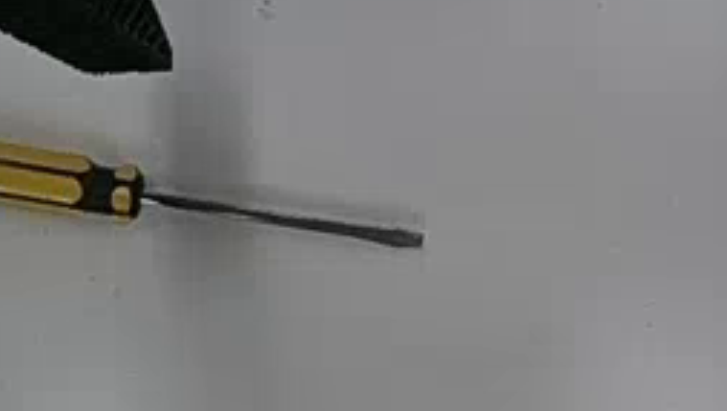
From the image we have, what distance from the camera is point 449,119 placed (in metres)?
0.246

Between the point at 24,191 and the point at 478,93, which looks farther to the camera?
the point at 478,93

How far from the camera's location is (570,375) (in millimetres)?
265

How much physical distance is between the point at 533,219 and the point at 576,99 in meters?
0.052

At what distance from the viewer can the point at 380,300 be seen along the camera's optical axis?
24.8cm

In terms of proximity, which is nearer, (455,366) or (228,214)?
(228,214)

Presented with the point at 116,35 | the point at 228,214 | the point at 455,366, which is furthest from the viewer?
the point at 455,366

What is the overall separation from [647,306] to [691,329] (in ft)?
0.087

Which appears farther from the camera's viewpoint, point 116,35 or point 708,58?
point 708,58

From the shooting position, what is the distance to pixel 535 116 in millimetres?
251

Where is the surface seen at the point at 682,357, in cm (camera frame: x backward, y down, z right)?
(-27.4, 7.0, 14.7)

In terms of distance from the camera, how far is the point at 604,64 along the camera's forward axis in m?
0.254

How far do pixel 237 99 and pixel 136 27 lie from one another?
0.147ft

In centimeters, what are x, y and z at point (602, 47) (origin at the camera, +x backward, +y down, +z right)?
(-25.3, -6.5, 9.8)

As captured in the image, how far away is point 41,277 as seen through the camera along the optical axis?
0.740ft

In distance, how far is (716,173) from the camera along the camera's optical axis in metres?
0.268

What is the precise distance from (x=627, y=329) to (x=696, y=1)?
0.143 m

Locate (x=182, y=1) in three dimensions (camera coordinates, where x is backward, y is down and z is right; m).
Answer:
(-0.226, -0.071, -0.062)

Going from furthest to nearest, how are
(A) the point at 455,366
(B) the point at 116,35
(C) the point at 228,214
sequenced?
(A) the point at 455,366
(C) the point at 228,214
(B) the point at 116,35

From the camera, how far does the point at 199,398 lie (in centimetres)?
23.9

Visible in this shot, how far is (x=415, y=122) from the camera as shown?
9.59 inches

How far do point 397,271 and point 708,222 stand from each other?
0.471ft

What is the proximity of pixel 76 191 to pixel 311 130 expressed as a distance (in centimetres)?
8.3
